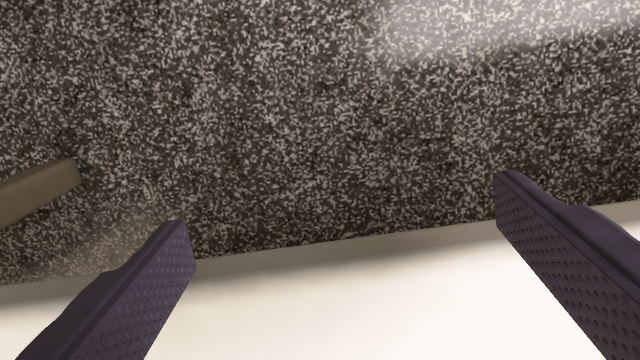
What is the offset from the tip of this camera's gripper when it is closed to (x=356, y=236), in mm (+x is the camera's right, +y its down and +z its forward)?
(68, 100, 813)

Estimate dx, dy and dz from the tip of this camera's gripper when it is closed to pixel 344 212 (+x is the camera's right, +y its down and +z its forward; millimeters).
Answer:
(42, 49, 799)

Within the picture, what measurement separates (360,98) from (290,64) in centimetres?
14.8

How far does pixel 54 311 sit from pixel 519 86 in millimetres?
882

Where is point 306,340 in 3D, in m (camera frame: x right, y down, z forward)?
(-0.007, 0.079, 0.241)

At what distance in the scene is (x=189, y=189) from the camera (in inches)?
39.54

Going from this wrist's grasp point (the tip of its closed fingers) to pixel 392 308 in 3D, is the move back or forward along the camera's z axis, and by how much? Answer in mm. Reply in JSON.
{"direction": "forward", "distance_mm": 27}

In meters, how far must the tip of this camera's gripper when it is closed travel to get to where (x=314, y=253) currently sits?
0.05

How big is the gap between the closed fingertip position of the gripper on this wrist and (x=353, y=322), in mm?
60

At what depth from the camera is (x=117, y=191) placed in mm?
1011

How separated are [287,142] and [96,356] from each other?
849mm

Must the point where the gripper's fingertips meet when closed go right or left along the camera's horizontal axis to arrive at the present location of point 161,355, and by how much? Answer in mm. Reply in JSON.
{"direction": "left", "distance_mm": 88}

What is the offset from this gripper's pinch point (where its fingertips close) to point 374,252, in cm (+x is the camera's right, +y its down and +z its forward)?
(1.9, 1.8, 3.4)

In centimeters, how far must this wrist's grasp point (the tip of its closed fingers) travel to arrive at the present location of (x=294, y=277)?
4.6

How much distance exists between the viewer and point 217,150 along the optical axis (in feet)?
3.21

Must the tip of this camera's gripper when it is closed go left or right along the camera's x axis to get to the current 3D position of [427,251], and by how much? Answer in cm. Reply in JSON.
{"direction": "right", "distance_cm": 4.4}

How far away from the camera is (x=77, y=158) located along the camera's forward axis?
994 mm

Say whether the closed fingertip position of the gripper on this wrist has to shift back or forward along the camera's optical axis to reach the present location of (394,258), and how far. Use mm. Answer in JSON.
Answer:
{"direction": "forward", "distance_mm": 28}

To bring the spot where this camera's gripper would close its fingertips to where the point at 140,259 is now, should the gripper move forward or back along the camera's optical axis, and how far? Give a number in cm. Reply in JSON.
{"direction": "back", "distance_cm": 3.6}

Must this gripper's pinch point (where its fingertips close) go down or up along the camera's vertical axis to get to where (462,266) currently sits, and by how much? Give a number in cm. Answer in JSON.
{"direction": "down", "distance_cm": 2.2}
